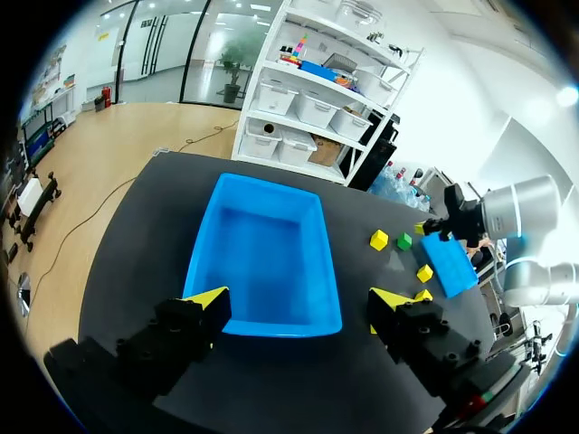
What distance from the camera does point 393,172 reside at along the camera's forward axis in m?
1.96

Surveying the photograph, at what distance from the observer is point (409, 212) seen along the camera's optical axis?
24.85 inches

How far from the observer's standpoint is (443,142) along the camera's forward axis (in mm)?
2130

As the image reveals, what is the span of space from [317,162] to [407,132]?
54.78 inches

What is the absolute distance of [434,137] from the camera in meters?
2.08

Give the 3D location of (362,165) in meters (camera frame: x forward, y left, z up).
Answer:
(1.827, -0.657, 0.578)

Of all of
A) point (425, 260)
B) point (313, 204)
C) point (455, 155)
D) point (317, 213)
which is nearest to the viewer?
point (317, 213)

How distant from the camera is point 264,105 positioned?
1.25 meters

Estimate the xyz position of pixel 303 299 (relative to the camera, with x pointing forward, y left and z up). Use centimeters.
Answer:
(26.5, -0.7, -11.6)

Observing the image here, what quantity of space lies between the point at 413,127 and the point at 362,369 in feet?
8.91

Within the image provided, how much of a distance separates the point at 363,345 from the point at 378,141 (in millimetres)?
1815

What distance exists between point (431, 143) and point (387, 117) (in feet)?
4.76

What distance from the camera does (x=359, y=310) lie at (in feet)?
0.95

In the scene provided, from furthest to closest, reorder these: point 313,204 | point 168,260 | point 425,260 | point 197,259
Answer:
point 425,260 > point 313,204 > point 168,260 > point 197,259

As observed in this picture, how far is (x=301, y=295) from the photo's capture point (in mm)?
269

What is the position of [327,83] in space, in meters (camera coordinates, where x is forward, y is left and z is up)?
(1.115, -0.208, 1.003)

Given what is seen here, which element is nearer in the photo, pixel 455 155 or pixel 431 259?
pixel 431 259

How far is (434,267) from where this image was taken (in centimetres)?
45.7

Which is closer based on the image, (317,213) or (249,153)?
(317,213)

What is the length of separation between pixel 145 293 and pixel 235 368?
5.98 inches

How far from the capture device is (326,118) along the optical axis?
1363mm

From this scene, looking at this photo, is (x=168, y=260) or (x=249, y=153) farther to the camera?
(x=249, y=153)

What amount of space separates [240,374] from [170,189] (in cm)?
33.3
